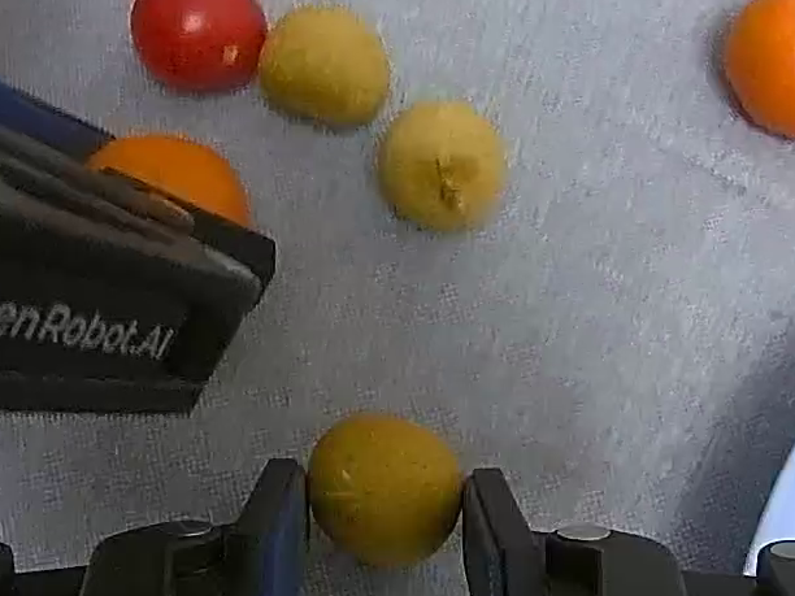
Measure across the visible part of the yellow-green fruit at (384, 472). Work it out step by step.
Real span ≈ 2.3 cm
Edges: (376, 567), (390, 414)
Apparent span = √((390 - 376)² + (567 - 414)²) = 154 px
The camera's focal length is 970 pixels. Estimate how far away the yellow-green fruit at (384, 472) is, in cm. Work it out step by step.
Depth = focal length · real span / apparent span = 970 · 2.3 / 154 = 14.5 cm
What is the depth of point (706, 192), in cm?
21.8
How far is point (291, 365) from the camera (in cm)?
20.2
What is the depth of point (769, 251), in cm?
21.1
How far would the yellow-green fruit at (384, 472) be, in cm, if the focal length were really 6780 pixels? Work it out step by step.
Depth = focal length · real span / apparent span = 6780 · 2.3 / 154 = 101.3 cm
